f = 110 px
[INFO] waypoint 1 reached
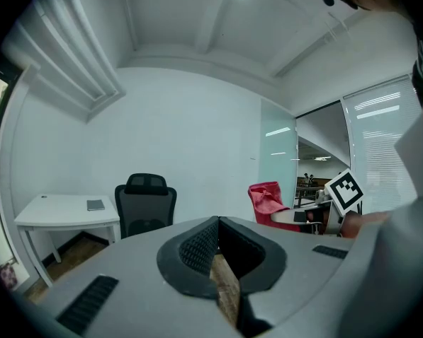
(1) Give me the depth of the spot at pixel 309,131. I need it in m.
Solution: 2.03
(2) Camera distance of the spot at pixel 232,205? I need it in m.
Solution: 1.38
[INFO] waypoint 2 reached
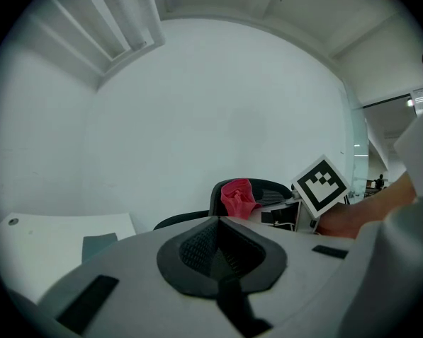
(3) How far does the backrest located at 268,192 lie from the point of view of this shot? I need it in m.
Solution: 0.31
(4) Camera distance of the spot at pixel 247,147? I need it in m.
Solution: 0.60
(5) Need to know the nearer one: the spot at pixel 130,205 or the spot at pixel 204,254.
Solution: spot at pixel 204,254
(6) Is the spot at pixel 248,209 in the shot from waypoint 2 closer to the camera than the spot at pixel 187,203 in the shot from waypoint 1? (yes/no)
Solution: yes
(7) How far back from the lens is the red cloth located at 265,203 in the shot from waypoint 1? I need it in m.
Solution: 0.20
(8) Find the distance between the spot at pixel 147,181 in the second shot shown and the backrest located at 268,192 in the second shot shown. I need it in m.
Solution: 0.62
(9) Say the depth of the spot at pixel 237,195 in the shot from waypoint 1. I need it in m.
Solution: 1.39
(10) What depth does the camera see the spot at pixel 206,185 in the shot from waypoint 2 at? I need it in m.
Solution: 0.60
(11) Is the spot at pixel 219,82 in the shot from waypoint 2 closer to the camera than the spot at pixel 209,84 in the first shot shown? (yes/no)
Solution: yes
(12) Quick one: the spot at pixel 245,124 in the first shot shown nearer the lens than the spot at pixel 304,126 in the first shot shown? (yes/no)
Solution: yes
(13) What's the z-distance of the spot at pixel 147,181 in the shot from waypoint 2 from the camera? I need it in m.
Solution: 0.58
